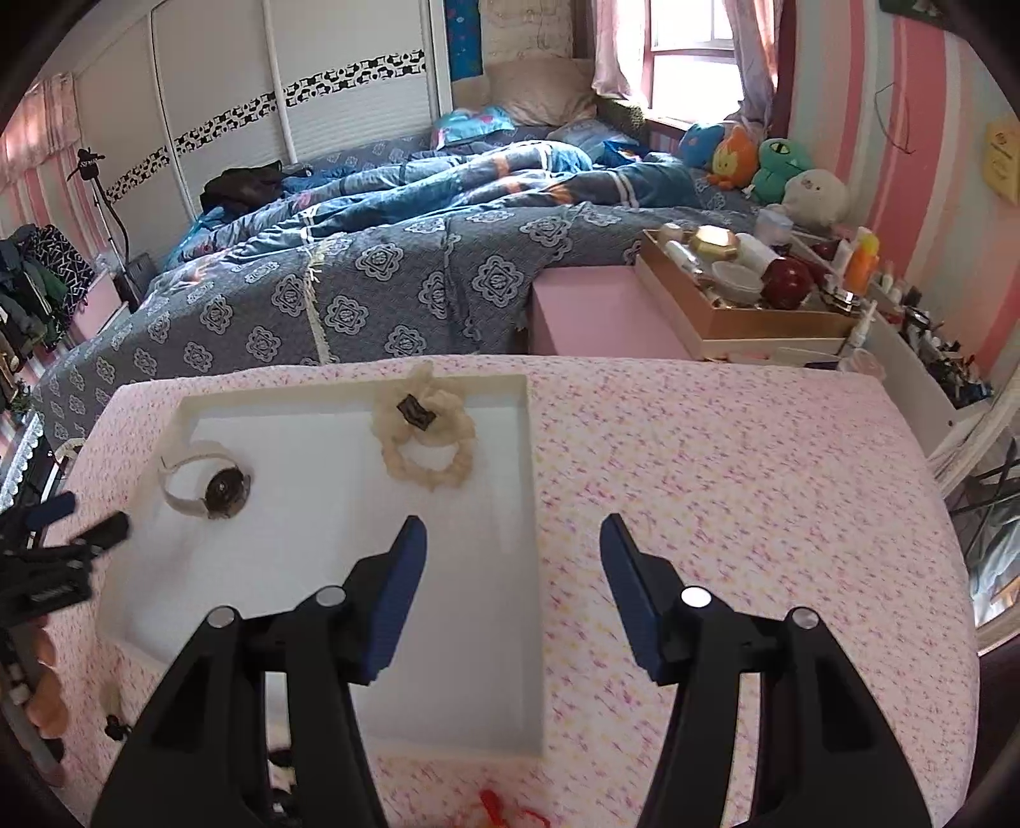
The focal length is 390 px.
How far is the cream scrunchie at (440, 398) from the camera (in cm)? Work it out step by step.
Physical size ≈ 7.9 cm
Edge pixels: (409, 376), (439, 485)
Apparent size = √((439 - 409)² + (485 - 376)²) = 113 px
Distance = focal length × physical size / apparent size = 390 × 7.9 / 113 = 27.3 cm
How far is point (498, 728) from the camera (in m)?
0.157
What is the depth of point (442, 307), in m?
0.652
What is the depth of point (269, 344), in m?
0.636
